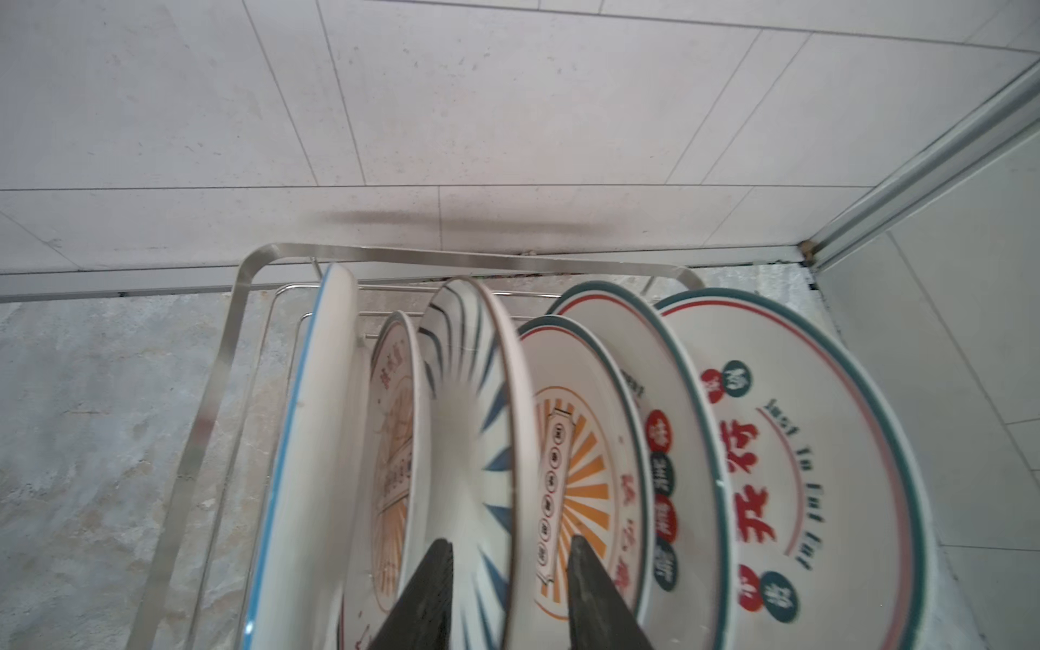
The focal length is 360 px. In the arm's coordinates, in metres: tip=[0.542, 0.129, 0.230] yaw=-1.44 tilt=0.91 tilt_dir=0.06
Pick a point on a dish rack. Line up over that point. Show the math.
Dish rack: at (193, 599)
Spot straight below the gripper: (494, 558)
Offset right in the picture: about -0.191 m
Offset up in the picture: about -0.030 m
Picture right, in the arm's axes = (cos(yaw), sin(yaw)) = (cos(-1.44), sin(-1.44)) = (0.130, -0.991)
Picture up, in the arm's axes = (-sin(yaw), cos(yaw)) = (0.991, 0.130)
Move = offset right * picture right + offset up * picture up = -0.191 * (0.130, -0.991) + (-0.030) * (0.991, 0.130) = (-0.055, 0.185) m
Goal = tip + move = (0.542, 0.129) + (-0.055, 0.185) = (0.487, 0.314) m
Distance to move = sqrt((-0.055)^2 + 0.185^2) = 0.193 m
Lined up already (within 0.02 m)? 0.193 >= 0.02, so no
